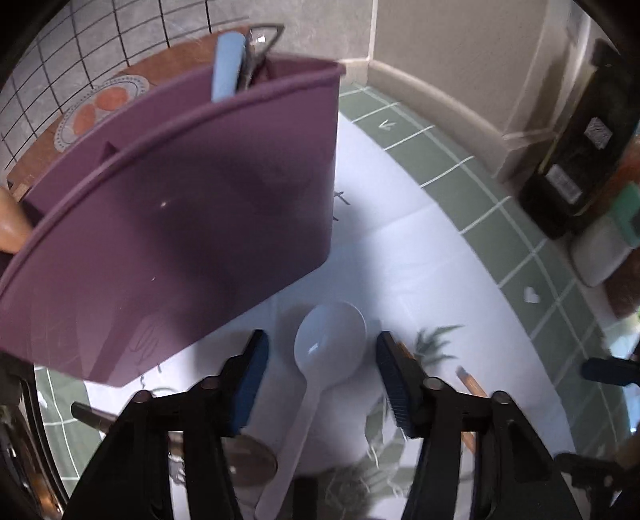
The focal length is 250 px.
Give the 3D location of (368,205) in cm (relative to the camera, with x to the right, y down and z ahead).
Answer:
(3.3, -4.6, 16.7)

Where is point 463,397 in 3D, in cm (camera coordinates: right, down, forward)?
(4.9, 4.4, 6.6)

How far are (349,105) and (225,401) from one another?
267 millimetres

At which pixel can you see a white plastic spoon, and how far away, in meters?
(326,348), 0.120 meters

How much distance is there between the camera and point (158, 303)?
0.287ft

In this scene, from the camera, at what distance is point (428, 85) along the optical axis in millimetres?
177

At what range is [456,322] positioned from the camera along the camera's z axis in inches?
5.07

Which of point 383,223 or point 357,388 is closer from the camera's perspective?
point 357,388

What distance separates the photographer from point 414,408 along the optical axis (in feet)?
0.213

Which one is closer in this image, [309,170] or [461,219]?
[309,170]

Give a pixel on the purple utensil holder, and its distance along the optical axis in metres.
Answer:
(180, 224), 0.070 metres

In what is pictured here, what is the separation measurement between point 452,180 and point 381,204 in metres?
0.067

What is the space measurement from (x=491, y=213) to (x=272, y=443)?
0.210m

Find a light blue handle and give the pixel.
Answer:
[226,66]

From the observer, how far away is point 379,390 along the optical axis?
0.114m

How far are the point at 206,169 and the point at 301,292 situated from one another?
0.092 m

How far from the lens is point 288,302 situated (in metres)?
0.137

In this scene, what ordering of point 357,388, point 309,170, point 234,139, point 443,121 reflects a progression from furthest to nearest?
point 443,121 > point 357,388 > point 309,170 > point 234,139

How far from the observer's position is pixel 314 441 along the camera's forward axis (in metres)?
0.102

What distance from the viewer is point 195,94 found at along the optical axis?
0.091 metres
